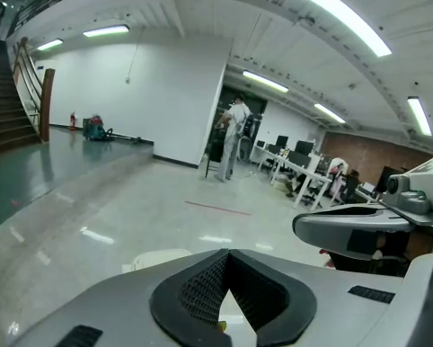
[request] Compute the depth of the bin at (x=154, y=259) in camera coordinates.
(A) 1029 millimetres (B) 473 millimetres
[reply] (B)
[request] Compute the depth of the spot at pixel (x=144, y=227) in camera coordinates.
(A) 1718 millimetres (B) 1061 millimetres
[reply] (B)
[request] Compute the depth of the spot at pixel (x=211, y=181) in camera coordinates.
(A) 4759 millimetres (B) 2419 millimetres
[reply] (B)
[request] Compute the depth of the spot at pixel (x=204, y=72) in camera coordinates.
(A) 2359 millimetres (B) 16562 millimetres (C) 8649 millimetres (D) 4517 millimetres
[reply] (A)
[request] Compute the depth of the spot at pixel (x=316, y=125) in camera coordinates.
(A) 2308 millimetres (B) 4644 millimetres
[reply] (B)
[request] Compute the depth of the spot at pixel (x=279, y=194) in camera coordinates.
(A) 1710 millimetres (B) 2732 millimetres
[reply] (B)
